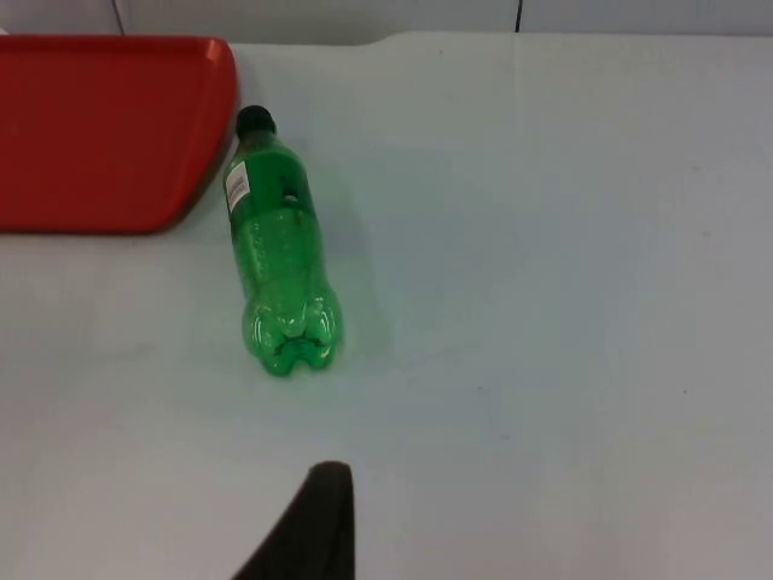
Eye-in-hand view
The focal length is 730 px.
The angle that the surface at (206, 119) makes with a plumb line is 67 deg.
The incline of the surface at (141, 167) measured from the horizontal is 0 deg.
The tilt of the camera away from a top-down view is 41 deg.
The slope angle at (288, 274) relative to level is 9 deg.
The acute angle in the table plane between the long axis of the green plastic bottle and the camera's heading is 11 deg.
